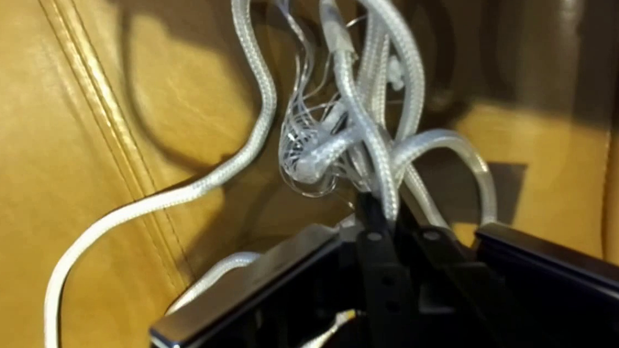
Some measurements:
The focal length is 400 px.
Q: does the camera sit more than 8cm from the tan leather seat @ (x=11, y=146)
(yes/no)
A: Yes
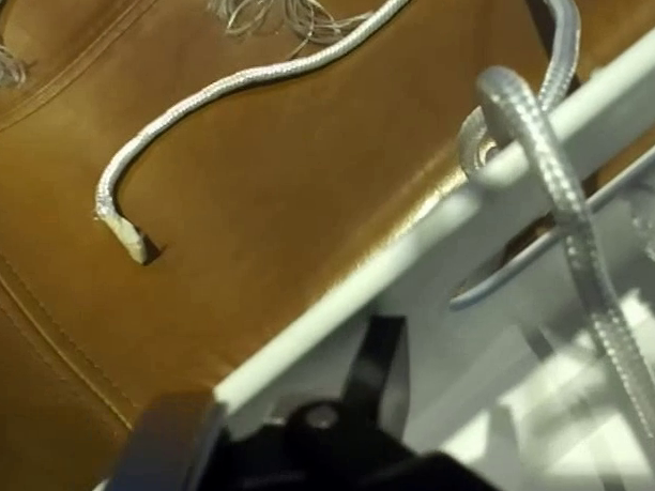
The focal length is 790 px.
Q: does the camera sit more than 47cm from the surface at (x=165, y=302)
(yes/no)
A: No
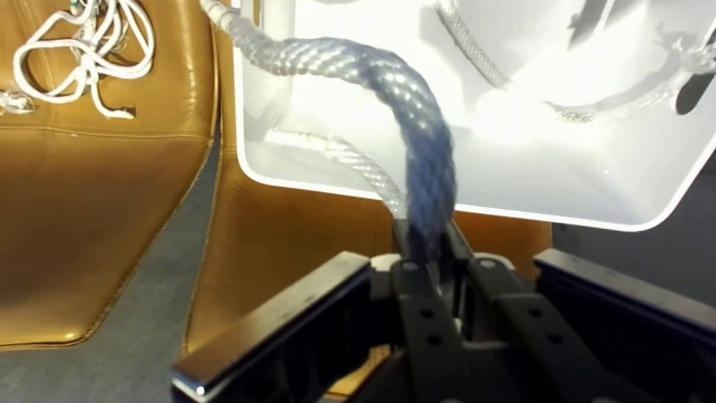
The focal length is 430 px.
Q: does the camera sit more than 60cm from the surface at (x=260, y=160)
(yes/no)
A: No
